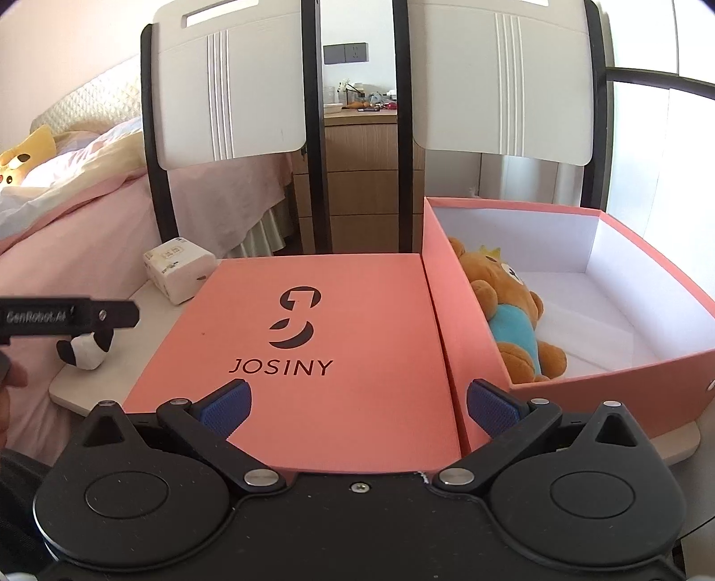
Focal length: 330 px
Measured in 3D, the distance from the brown bear plush near (x=509, y=308) to the open coral box near (x=580, y=367) is 12.1 cm.
The point at (x=115, y=86) lies at a distance from the point at (x=109, y=178) of about 116.4 cm.
In the real scene, the coral box lid near (x=312, y=339) and the point at (x=459, y=233) are separated by 25.0 cm, point to point.
The camera is separated from the coral box lid near (x=312, y=339) by 31.9 cm.
